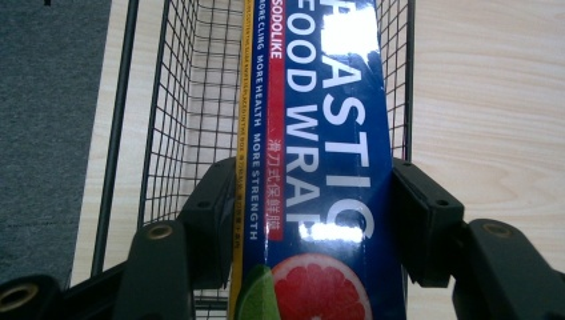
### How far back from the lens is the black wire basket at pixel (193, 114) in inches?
9.2

